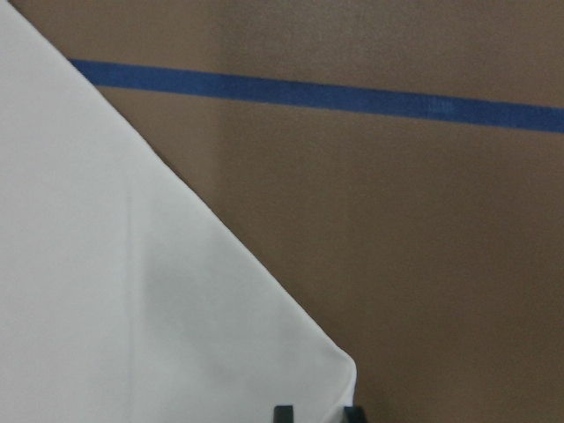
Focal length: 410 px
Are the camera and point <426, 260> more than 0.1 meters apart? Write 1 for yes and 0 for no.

1

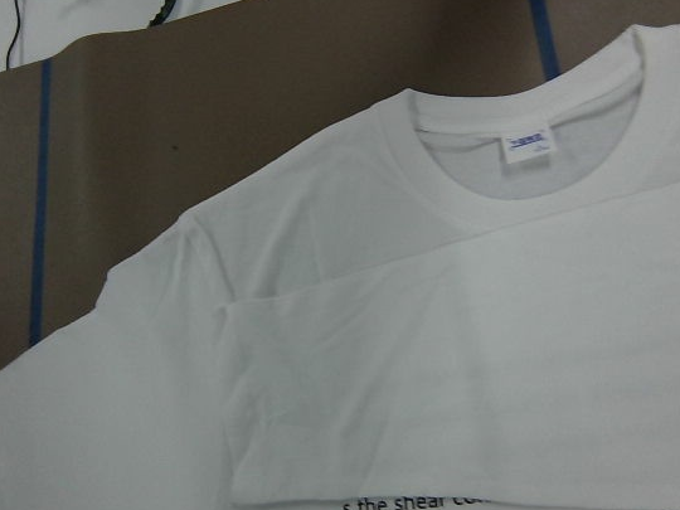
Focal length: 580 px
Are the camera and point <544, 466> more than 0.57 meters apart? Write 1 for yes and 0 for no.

0

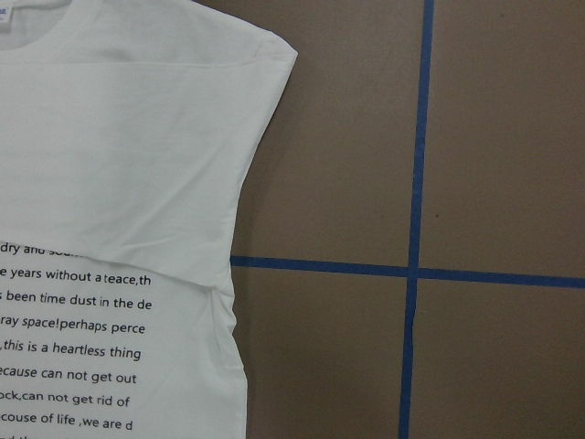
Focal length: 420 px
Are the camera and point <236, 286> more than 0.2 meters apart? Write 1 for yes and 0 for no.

1

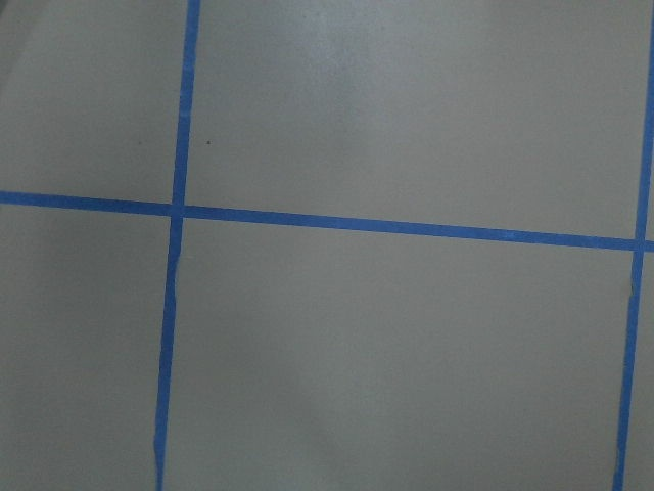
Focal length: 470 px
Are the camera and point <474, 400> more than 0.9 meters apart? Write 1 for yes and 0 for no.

0

